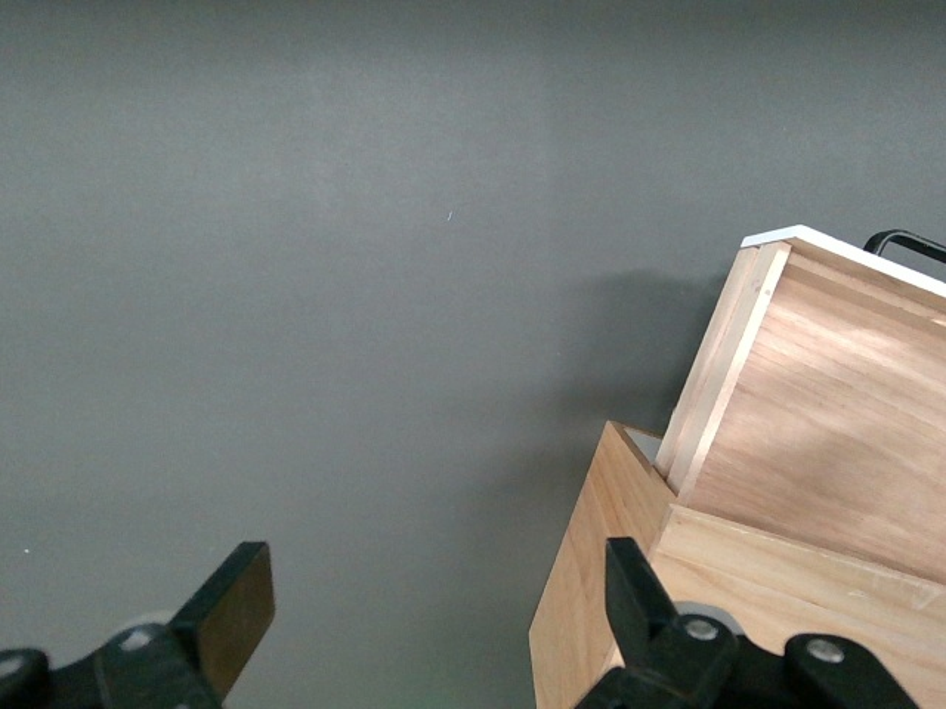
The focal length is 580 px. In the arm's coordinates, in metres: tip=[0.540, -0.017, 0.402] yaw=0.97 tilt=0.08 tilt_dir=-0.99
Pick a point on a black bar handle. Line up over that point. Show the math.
Black bar handle: at (902, 237)
Spot straight below the gripper: (479, 357)
Offset right in the image ≈ 0.317 m
Offset up in the image ≈ 0.104 m
Image right, in the arm's axes = (cos(yaw), sin(yaw)) = (cos(0.97), sin(0.97)) = (0.565, 0.825)
Image up, in the arm's axes = (-sin(yaw), cos(yaw)) = (-0.825, 0.565)
Move = offset right × image right + offset up × image up = 0.317 × (0.565, 0.825) + 0.104 × (-0.825, 0.565) = (0.093, 0.320) m
Target = tip + move = (0.540, -0.017) + (0.093, 0.320) = (0.633, 0.303) m
Distance to move = √(0.093² + 0.320²) = 0.333 m
Lined up before moving (within 0.02 m)? 0.333 ≥ 0.02, so no
